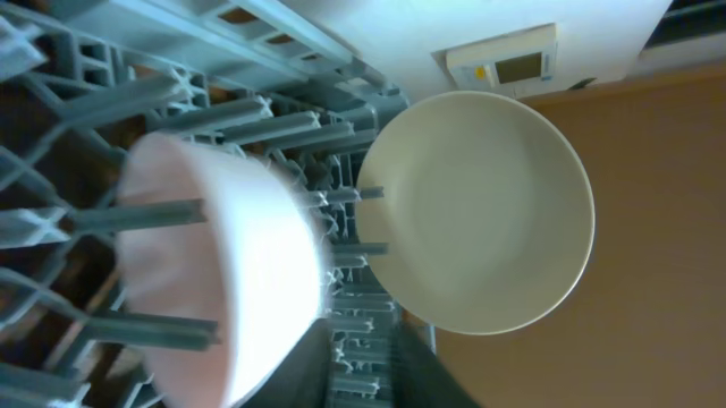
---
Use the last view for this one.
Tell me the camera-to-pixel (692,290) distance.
52.8 cm
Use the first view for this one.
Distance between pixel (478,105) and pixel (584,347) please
49.1 cm
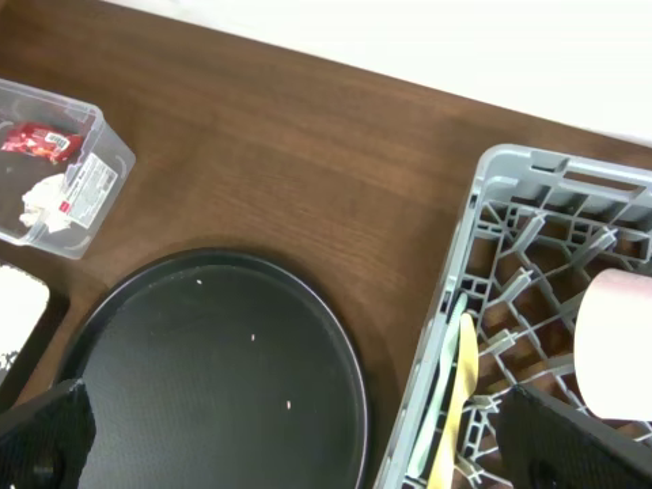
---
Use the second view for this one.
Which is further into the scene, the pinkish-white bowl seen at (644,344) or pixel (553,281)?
Pixel (553,281)
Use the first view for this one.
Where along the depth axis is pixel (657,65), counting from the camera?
55.9 cm
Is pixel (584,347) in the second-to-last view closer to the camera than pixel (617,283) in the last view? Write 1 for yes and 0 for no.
0
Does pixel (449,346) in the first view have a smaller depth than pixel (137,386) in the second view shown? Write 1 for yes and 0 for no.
0
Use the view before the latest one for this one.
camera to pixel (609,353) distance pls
56.0 cm
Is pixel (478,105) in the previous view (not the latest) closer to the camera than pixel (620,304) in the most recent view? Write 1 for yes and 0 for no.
1
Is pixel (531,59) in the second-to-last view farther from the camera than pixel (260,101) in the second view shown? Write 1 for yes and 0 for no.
0
